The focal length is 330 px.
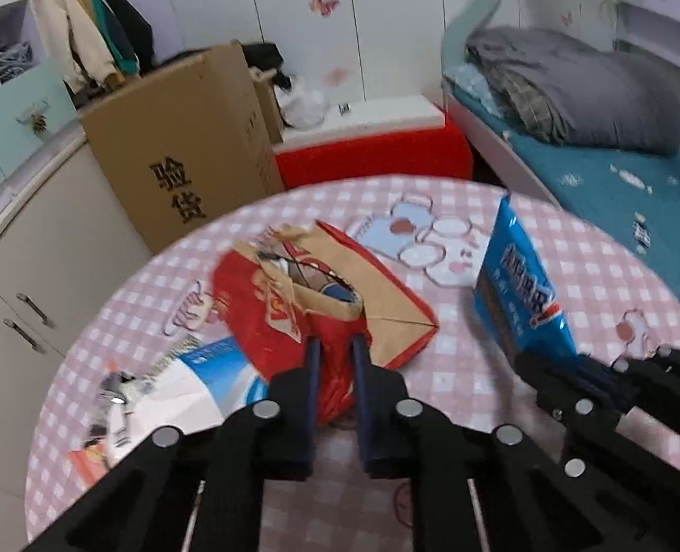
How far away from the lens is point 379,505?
0.13 metres

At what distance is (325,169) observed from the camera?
1.16 m

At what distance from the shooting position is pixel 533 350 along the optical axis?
130mm

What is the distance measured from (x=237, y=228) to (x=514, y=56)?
45.74 inches

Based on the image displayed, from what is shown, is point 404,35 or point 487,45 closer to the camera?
point 487,45

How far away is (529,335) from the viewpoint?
0.431 ft

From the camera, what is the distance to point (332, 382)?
0.389 ft

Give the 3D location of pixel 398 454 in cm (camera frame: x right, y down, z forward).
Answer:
(1.4, 4.2, 6.7)

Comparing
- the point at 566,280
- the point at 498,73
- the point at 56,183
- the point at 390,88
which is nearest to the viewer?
the point at 566,280

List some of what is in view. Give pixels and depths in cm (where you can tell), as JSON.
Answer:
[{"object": "bed", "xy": [648, 206]}, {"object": "cardboard box", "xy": [182, 143], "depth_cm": 72.3}, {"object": "bench", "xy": [463, 360], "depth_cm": 18.0}, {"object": "grey duvet", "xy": [585, 90], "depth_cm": 68.2}, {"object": "red-sided stool", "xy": [373, 153], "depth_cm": 113.9}]

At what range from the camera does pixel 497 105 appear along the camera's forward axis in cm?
97.2

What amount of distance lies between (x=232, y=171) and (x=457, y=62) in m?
1.12

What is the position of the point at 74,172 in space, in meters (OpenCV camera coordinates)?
(-0.713, -0.272, 0.629)

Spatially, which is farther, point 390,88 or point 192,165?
point 390,88

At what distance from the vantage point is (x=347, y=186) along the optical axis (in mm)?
314

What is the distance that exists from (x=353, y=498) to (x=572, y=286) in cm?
20.1

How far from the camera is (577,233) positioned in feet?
0.74

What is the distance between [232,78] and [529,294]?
0.88 meters
